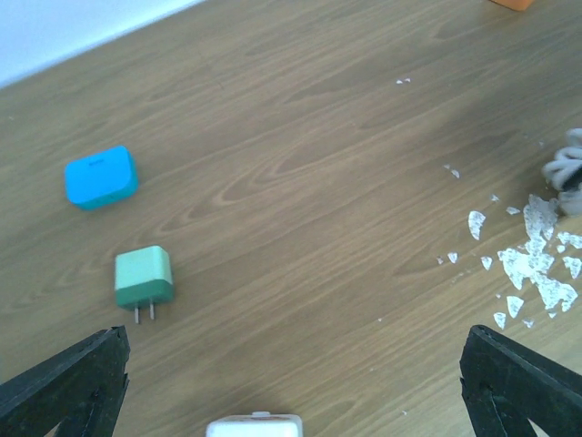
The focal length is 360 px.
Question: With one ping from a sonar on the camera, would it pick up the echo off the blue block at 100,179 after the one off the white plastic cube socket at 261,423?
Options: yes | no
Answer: yes

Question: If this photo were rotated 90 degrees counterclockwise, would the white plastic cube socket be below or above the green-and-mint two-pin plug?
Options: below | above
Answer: above

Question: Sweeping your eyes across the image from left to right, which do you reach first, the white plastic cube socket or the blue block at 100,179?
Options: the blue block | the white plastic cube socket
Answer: the blue block

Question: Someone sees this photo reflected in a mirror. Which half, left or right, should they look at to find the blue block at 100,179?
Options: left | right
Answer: right

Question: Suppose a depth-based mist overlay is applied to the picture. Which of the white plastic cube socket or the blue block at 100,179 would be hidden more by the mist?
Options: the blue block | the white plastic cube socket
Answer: the blue block

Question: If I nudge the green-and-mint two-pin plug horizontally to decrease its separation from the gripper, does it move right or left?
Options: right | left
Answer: right

